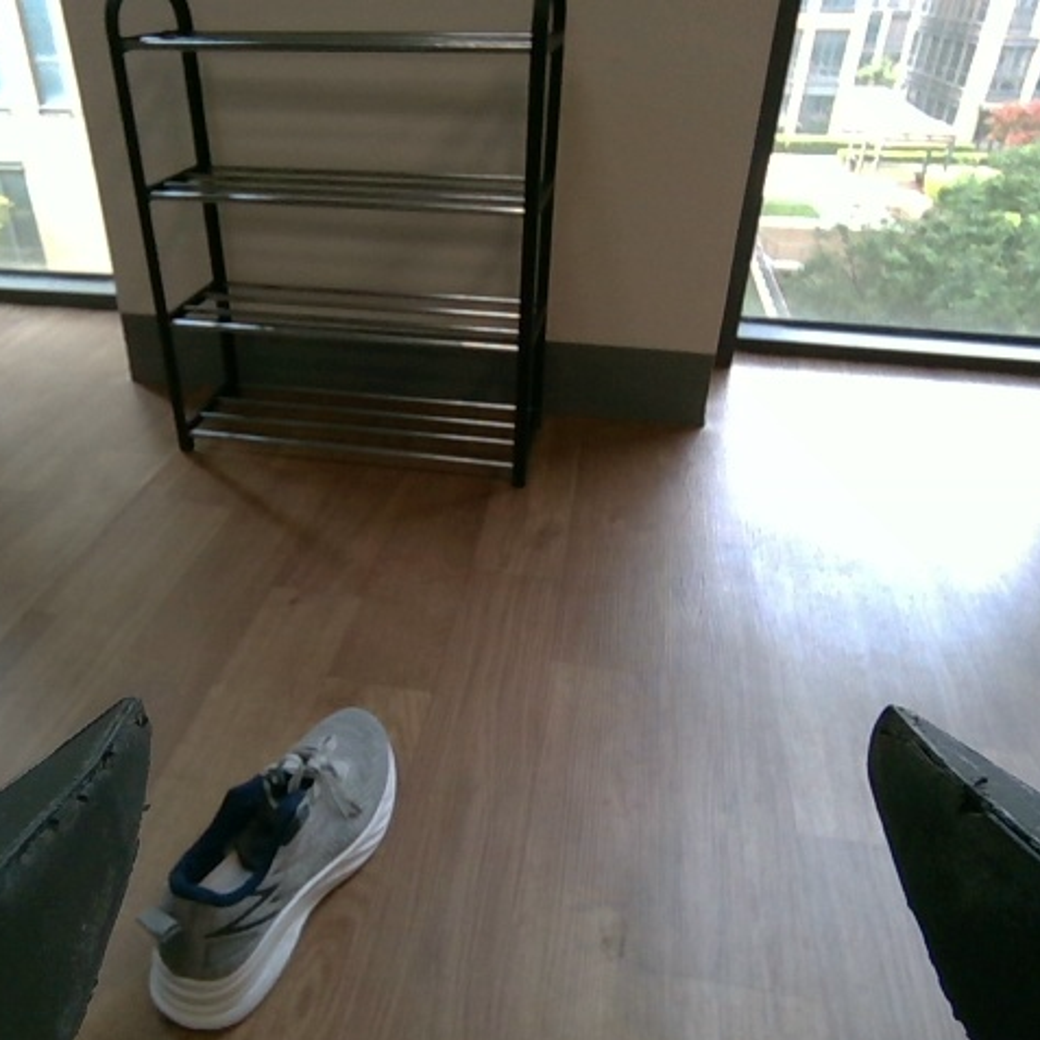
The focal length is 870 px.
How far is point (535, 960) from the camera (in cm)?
61.4
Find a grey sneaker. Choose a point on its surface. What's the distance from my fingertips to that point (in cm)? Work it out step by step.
Where the fingertips would meet: at (506, 728), depth: about 10.0 cm
Grey sneaker: at (273, 862), depth: about 60.1 cm
Forward = object depth - fingertip depth = 60.1 - 10.0 = 50.1 cm
Right of the fingertips: about -12.2 cm
Down from the fingertips: about 20.6 cm
Total distance = sqrt(forward^2 + right^2 + down^2) = sqrt(50.1^2 + (-12.2)^2 + 20.6^2) = 55.5 cm
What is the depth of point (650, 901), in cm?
64.5
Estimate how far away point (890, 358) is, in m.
1.55
